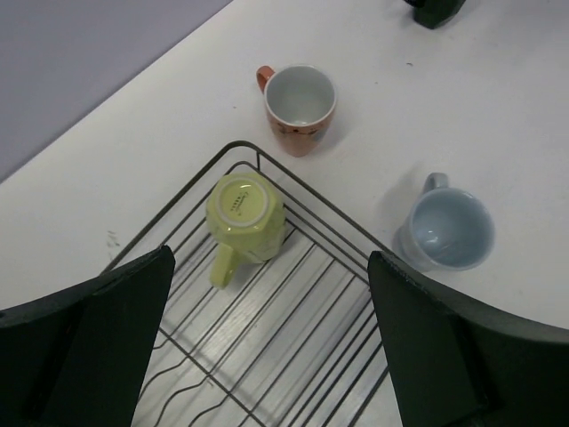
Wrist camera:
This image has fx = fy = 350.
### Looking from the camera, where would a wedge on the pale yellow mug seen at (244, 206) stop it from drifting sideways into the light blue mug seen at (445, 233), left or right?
Right.

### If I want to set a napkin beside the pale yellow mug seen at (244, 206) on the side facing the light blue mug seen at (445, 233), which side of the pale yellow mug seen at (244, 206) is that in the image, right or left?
Right.

